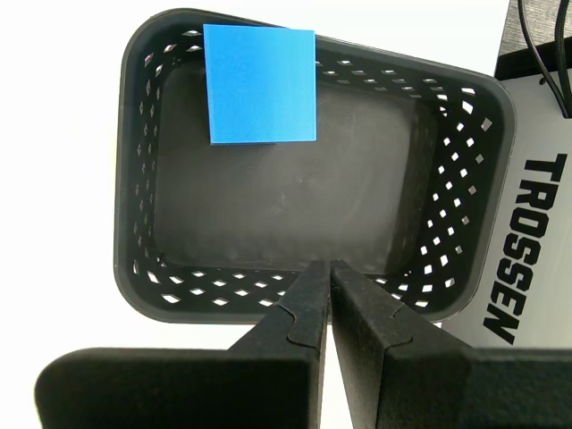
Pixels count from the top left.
I want to know how far the black basket at pixel [474, 179] is from the camera.
A) 14 cm
B) 21 cm
C) 10 cm
Answer: B)
Looking at this photo, what's the depth of the point at [219, 296]?
A) 19 cm
B) 33 cm
C) 11 cm
D) 7 cm
Answer: A)
Range to the point at [426, 161]?
A) 15 cm
B) 24 cm
Answer: B)
